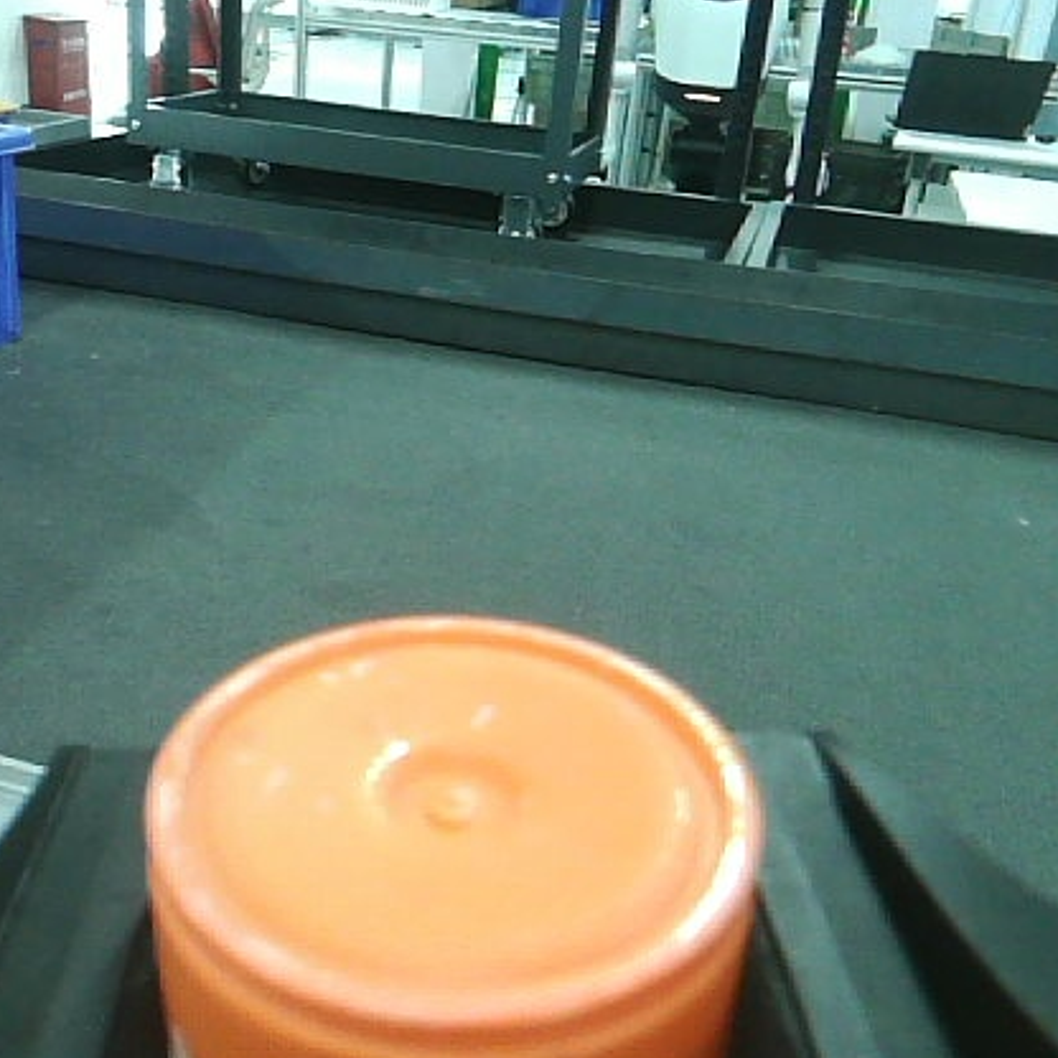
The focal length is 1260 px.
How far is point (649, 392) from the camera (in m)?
1.033
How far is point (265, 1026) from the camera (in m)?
0.076
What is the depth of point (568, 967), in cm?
7.6
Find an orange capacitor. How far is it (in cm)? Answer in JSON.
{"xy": [456, 850], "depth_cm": 8.6}
